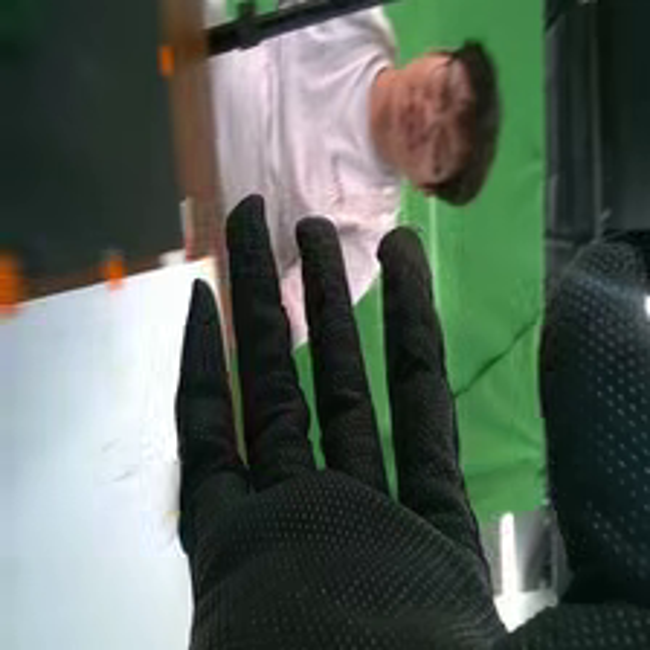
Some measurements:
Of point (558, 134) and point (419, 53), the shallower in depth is point (419, 53).
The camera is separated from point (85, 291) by 0.22 meters.
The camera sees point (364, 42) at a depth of 0.71 meters.
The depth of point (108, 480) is 0.23 meters.
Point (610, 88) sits 2.32 meters from the camera.
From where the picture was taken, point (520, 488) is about 1.47 meters away.
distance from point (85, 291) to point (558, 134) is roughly 3.35 meters
